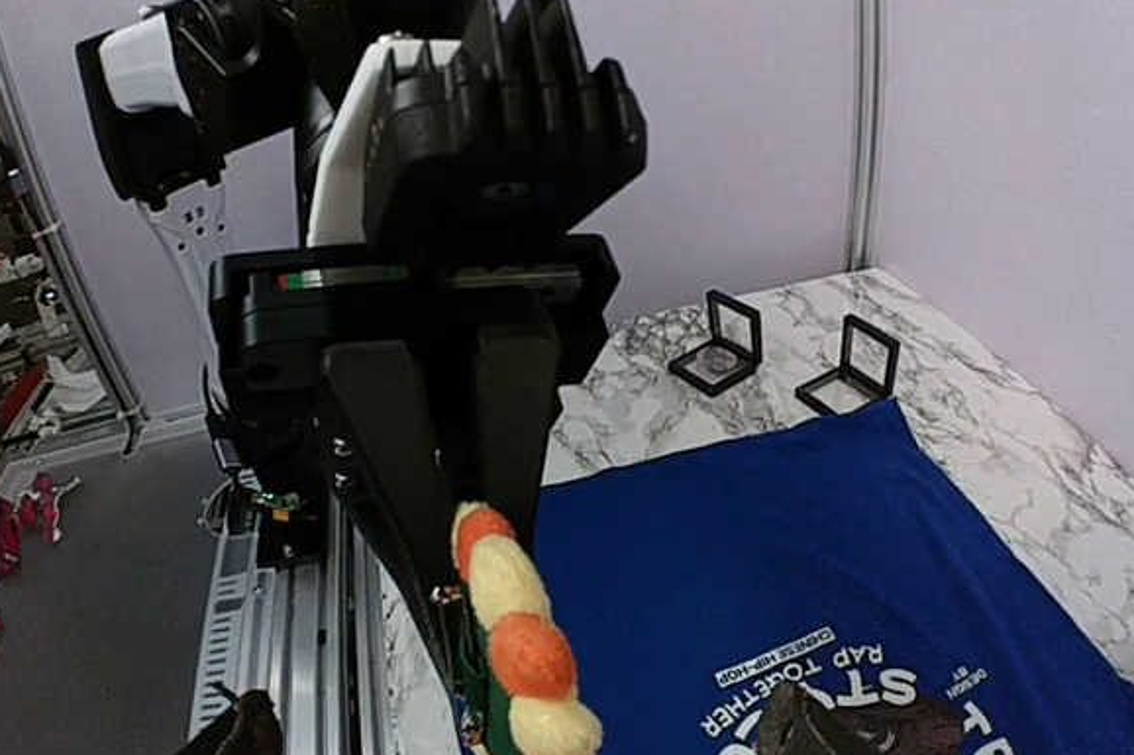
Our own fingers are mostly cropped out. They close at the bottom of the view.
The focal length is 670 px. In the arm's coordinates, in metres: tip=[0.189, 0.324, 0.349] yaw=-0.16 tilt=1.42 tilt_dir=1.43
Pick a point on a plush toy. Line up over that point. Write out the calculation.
Plush toy: at (522, 701)
Going straight down, the gripper lands at: (522, 743)
Gap right in the image ≈ 0.001 m
Gap up in the image ≈ 0.006 m
Image right, in the arm's axes = (cos(yaw), sin(yaw)) = (cos(-0.16), sin(-0.16)) = (0.987, -0.159)
Image up, in the arm's axes = (-sin(yaw), cos(yaw)) = (0.159, 0.987)
Move = gap right * image right + gap up * image up = 0.001 * (0.987, -0.159) + 0.006 * (0.159, 0.987) = (0.002, 0.006) m
New position = tip + move = (0.189, 0.324) + (0.002, 0.006) = (0.191, 0.330) m
Length of the move = sqrt(0.002^2 + 0.006^2) = 0.006 m
Lined up already (within 0.02 m)? 0.006 < 0.02, so yes
